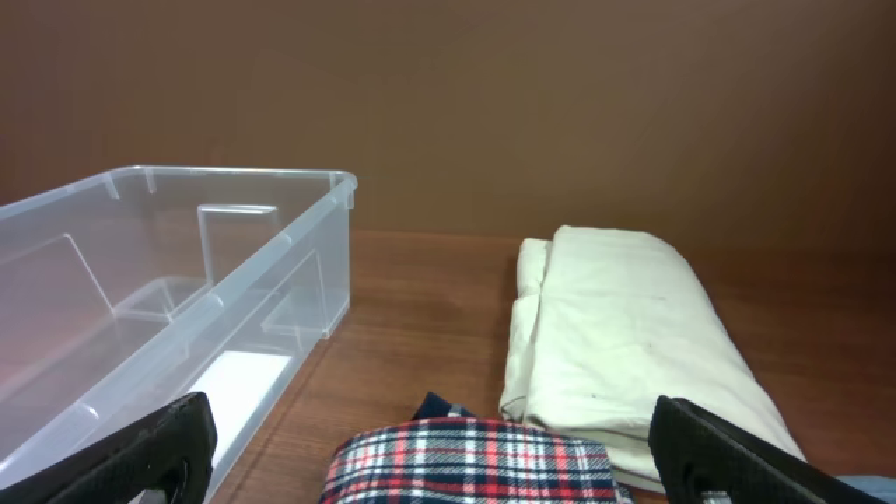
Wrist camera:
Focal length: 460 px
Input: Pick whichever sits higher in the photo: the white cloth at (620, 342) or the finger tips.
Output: In the photo, the white cloth at (620, 342) appears higher than the finger tips.
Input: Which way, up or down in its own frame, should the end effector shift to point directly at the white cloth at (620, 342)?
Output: Move down.
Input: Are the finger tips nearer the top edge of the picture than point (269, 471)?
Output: Yes.
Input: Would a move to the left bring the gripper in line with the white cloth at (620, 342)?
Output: no
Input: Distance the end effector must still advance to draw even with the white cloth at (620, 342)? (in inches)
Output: It's 8.6 in.
